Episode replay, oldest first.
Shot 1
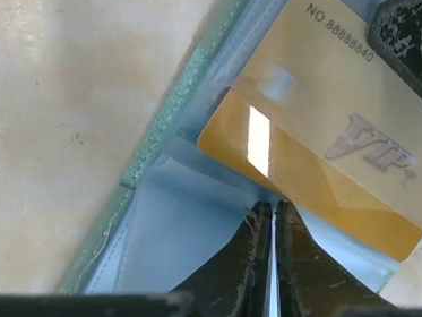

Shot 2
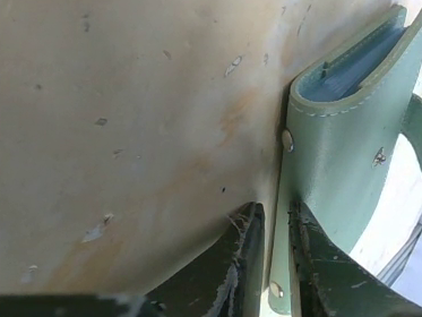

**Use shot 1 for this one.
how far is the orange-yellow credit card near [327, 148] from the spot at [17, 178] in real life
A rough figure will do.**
9 centimeters.

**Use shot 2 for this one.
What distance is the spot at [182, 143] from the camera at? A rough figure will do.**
10 centimeters.

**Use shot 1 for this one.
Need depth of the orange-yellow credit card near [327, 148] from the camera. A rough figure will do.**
14 centimeters.

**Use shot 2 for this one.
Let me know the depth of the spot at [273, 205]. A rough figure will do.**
16 centimeters.

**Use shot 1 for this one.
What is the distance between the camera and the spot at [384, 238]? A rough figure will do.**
16 centimeters.

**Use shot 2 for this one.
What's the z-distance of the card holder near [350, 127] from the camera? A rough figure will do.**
14 centimeters.

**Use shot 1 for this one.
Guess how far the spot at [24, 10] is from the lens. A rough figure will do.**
12 centimeters.

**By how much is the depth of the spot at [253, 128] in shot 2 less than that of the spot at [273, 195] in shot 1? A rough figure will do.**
2 centimeters.

